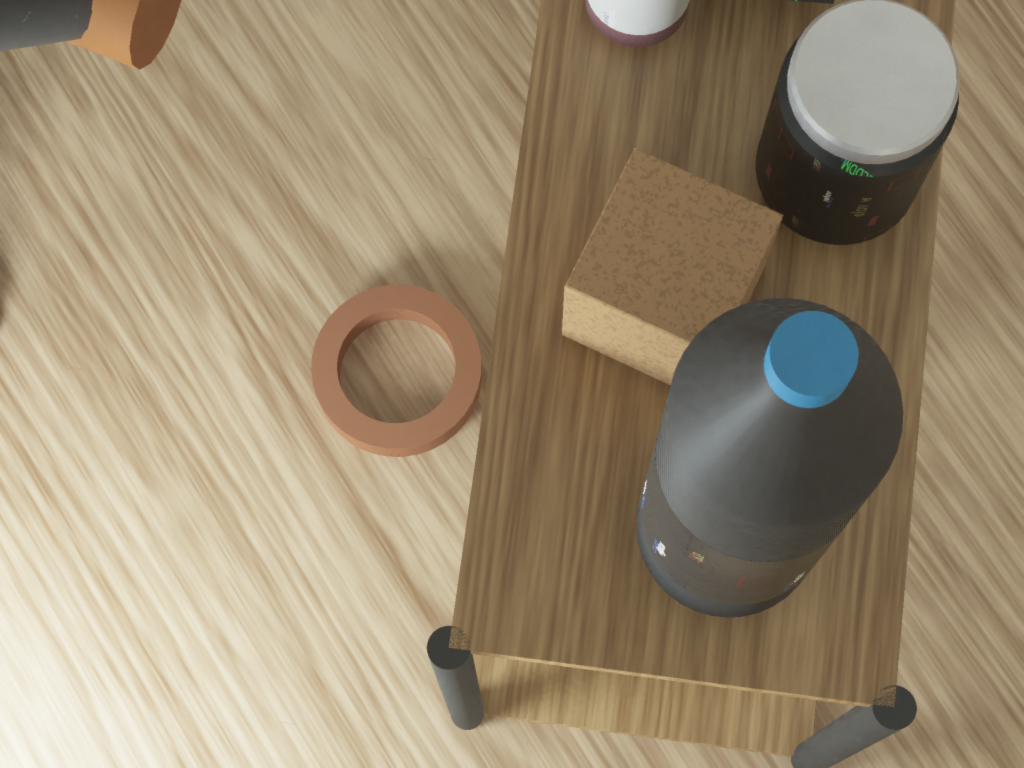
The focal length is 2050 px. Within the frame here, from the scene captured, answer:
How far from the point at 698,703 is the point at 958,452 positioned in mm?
236

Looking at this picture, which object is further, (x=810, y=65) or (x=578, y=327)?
(x=578, y=327)

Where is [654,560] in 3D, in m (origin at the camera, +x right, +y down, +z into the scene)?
(0.066, 0.082, 0.950)

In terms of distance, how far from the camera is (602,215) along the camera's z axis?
946 millimetres

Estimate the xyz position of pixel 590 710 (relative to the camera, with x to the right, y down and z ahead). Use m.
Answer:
(0.049, 0.202, 1.264)

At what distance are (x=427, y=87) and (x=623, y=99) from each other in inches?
14.16

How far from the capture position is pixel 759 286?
1.021m

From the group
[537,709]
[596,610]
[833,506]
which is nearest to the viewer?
[833,506]

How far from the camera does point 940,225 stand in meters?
1.356

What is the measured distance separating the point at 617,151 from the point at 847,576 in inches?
9.58

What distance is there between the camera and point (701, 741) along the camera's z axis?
1259mm

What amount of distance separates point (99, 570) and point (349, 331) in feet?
0.721

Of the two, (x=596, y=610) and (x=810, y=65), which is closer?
(x=810, y=65)

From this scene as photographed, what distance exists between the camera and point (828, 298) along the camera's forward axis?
1.019 m

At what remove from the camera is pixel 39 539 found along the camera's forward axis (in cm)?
130.7

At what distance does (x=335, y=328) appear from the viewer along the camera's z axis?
1316 millimetres

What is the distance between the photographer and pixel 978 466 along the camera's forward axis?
1314 mm
